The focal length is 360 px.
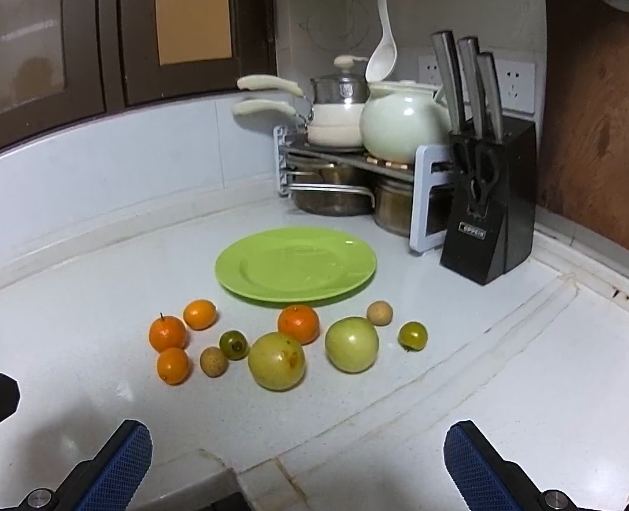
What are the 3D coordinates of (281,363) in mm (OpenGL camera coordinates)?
(-27, -88, -279)

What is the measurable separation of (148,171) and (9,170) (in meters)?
0.291

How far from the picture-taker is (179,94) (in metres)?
0.682

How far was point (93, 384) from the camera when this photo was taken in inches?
11.63

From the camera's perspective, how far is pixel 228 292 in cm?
44.8

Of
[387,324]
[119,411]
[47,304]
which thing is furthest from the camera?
[47,304]

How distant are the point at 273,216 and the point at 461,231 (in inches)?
14.60

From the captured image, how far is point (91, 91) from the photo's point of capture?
570mm

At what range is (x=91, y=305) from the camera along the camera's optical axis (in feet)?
1.416

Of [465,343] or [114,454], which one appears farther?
[465,343]

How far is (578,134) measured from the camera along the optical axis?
0.404 m

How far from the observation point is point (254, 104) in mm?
672

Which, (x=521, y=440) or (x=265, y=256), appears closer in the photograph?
(x=521, y=440)

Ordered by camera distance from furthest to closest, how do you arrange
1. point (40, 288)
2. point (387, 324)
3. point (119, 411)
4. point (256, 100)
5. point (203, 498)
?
point (256, 100), point (40, 288), point (387, 324), point (119, 411), point (203, 498)

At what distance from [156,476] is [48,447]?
122 mm

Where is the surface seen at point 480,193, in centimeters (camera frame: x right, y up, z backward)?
(21.9, 8.9, -43.5)

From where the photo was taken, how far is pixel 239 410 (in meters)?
0.276

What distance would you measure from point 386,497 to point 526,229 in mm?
452

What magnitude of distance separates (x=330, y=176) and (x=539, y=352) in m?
0.466

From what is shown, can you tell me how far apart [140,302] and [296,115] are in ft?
1.545

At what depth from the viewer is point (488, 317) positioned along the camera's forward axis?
39.1 centimetres

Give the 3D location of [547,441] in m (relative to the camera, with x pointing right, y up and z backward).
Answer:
(0.204, -0.148, -0.226)

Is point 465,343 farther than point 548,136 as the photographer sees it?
No
